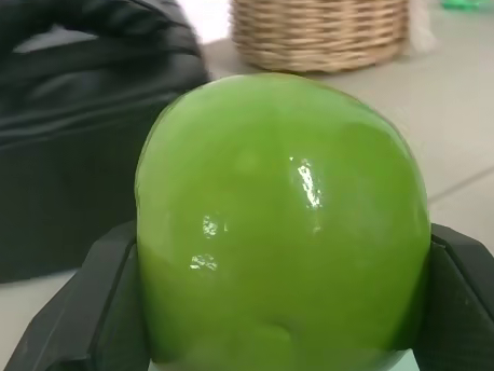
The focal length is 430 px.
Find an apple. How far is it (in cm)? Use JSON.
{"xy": [284, 230], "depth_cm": 6.9}
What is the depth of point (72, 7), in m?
0.25
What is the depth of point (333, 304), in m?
0.07
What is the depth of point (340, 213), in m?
0.07
